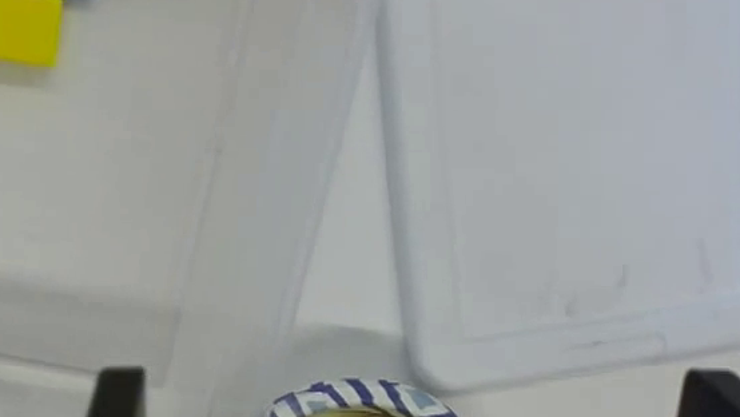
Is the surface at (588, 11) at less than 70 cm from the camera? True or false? true
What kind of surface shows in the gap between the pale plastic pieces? A plain white surface
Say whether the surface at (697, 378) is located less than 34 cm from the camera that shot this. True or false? true
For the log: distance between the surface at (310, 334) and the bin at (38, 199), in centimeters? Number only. 14.6
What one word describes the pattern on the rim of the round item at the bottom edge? Striped
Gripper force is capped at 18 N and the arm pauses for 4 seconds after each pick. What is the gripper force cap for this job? 18 N
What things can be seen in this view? Two pale plastic trays or bins, part of a yellow object, a round patterned item, and two dark gripper tips are in view.
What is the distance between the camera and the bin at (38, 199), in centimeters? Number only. 42.6
